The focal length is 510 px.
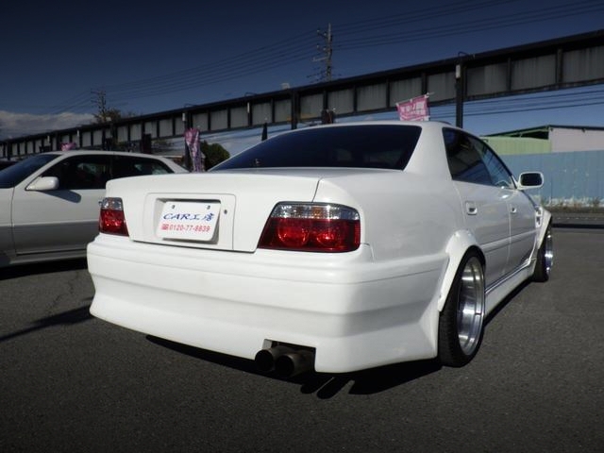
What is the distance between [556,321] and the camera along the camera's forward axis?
3.84 m

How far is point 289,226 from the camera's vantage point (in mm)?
2146

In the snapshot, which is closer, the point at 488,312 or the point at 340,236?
the point at 340,236

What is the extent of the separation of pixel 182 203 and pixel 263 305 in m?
0.71

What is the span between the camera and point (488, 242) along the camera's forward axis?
10.6 feet

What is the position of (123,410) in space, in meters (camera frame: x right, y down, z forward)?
(-0.81, 0.83, 2.31)

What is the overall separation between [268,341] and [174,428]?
1.77ft

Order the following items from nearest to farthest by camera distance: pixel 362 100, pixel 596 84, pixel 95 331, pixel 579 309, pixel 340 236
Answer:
1. pixel 340 236
2. pixel 95 331
3. pixel 579 309
4. pixel 596 84
5. pixel 362 100

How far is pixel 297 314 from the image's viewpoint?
80.9 inches

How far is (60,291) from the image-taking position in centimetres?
486

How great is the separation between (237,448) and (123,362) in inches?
47.8

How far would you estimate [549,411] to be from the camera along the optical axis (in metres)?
2.31

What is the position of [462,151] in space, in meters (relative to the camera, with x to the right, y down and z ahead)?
(1.08, -0.50, 3.40)

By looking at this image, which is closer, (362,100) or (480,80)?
(480,80)

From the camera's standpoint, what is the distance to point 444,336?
2600 millimetres

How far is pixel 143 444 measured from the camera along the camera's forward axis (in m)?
2.01

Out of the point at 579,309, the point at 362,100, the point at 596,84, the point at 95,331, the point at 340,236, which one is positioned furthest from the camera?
the point at 362,100

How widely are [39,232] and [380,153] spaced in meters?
4.23

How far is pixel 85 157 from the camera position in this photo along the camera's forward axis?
19.9 feet

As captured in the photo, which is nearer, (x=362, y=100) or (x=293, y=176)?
(x=293, y=176)

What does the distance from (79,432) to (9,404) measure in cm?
51

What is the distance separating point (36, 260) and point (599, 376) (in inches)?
210

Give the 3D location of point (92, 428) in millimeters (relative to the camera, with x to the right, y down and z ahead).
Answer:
(-877, 849, 2135)
